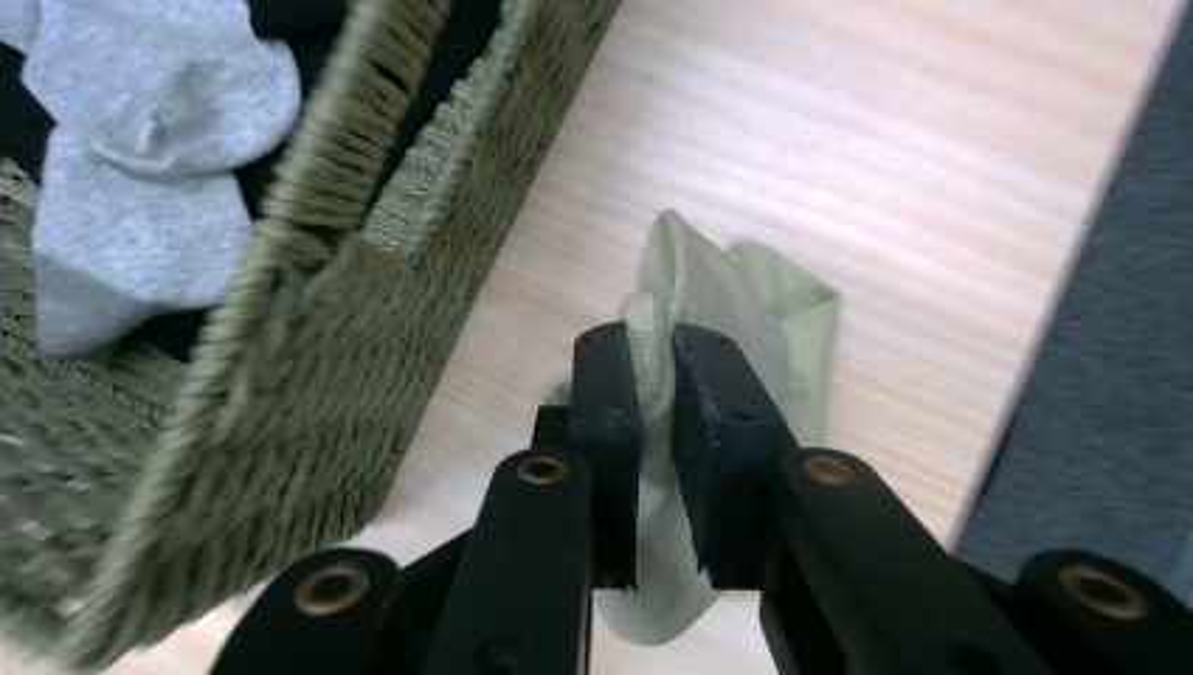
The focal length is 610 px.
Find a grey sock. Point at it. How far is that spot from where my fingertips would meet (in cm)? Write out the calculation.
Where the fingertips would meet: at (643, 372), depth ≈ 11.2 cm
Grey sock: at (139, 156), depth ≈ 20.1 cm
Ahead = object depth − fingertip depth = 20.1 − 11.2 = 8.9 cm
Right of the fingertips ≈ -16.0 cm
Down from the fingertips ≈ -6.7 cm
Straight-line distance = √(ahead² + right² + down²) = √(8.9² + (-16.0)² + (-6.7)²) = 19.5 cm
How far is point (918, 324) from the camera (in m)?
0.206
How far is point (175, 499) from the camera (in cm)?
10.7
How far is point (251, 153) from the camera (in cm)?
21.3
